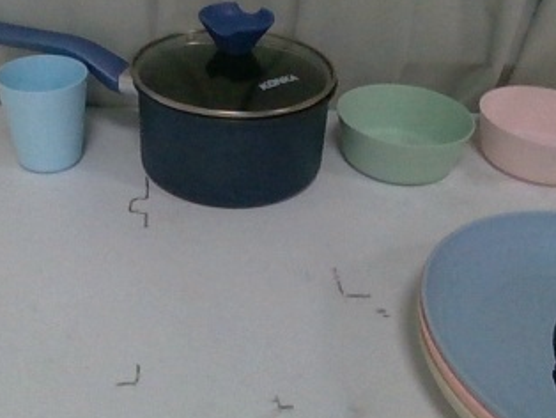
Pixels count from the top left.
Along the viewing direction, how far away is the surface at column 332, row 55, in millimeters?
663 millimeters
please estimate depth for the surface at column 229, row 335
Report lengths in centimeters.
45.6 centimeters
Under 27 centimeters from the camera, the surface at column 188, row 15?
No
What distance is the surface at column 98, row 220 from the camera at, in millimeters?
546 millimeters
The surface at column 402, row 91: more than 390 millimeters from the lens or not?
Yes
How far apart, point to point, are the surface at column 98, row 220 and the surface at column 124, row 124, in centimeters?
16.2 centimeters
